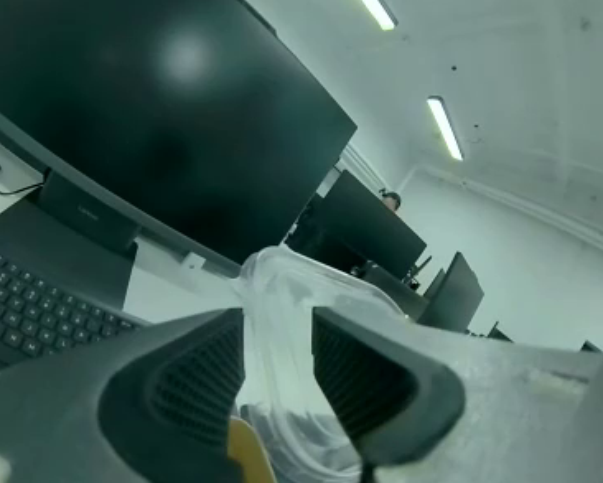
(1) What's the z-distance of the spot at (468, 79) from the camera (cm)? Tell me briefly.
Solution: The spot at (468, 79) appears at a camera distance of 211.2 cm.
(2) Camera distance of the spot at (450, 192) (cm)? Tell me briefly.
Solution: The camera is separated from the spot at (450, 192) by 336.2 cm.
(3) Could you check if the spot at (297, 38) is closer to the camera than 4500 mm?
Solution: yes
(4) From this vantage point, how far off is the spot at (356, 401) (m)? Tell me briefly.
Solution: The spot at (356, 401) appears at a camera distance of 0.083 m.
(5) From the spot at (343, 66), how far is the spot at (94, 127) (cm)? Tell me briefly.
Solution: The Euclidean distance from the spot at (343, 66) to the spot at (94, 127) measures 336.4 cm.
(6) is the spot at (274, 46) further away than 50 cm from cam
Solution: no
